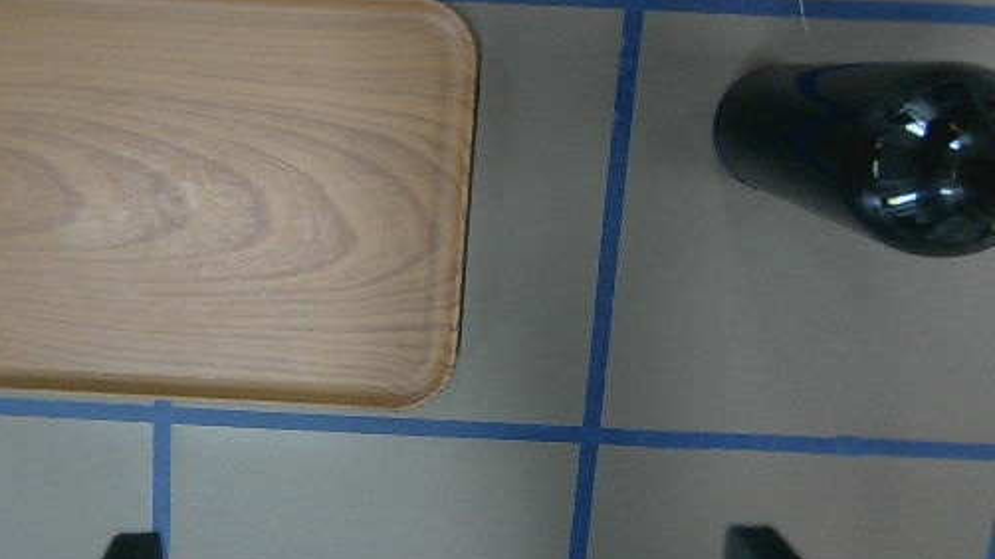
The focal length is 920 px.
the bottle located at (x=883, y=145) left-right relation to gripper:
Right
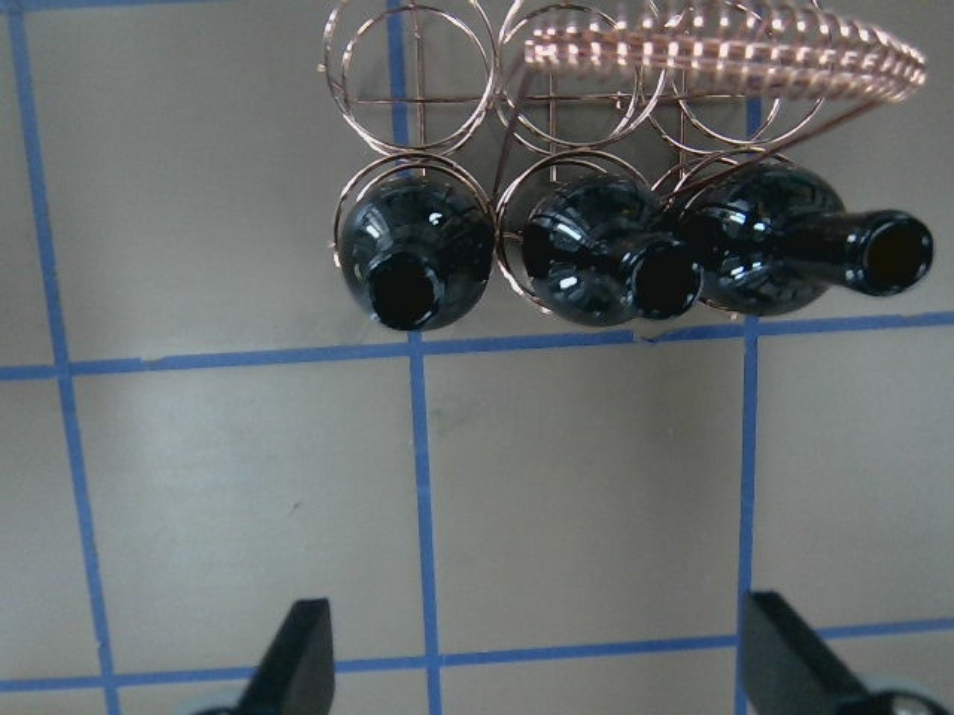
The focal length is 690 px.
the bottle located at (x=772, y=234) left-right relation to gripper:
Right
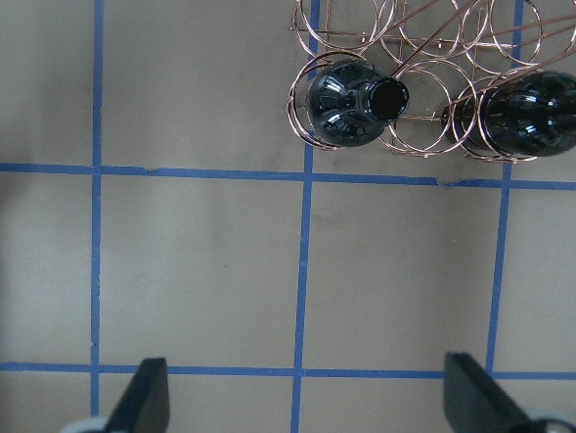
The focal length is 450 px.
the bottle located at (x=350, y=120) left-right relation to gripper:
Right
